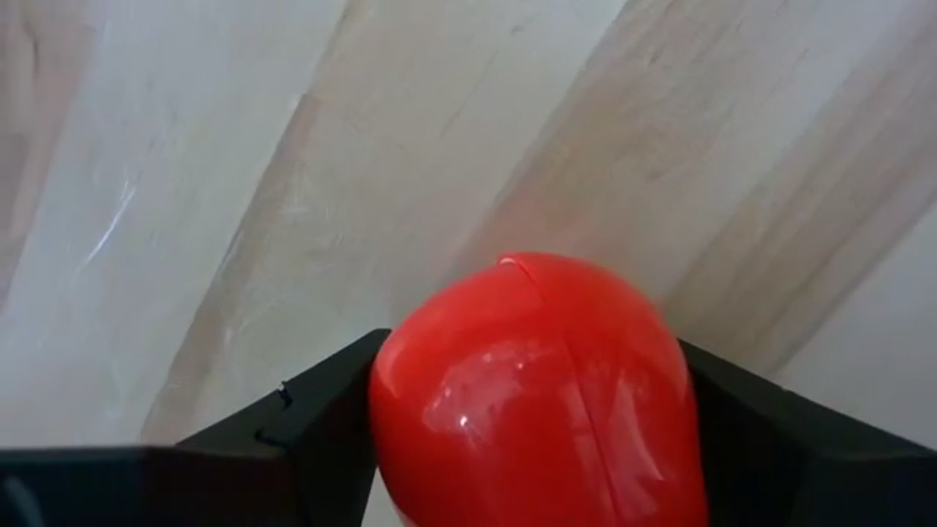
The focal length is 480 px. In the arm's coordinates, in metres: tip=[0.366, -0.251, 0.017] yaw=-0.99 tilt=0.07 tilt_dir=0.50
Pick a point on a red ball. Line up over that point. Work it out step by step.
Red ball: pixel (535, 387)
Going straight down, the gripper lands at: (516, 350)
Gap right in the picture ≈ -0.001 m
Gap up in the picture ≈ 0.014 m, after correcting for the viewing angle (in raw pixels, the point is below the landing spot)
Picture right, in the arm's axes = (cos(yaw), sin(yaw)) = (cos(-0.99), sin(-0.99)) = (0.549, -0.836)
Picture up, in the arm's axes = (-sin(yaw), cos(yaw)) = (0.836, 0.549)
Move = gap right × picture right + gap up × picture up = -0.001 × (0.549, -0.836) + 0.014 × (0.836, 0.549) = (0.011, 0.009) m
New position = tip + move = (0.366, -0.251) + (0.011, 0.009) = (0.377, -0.242) m
Length of the move = √(0.011² + 0.009²) = 0.014 m
Already lined up (within 0.02 m)? 0.014 < 0.02, so yes
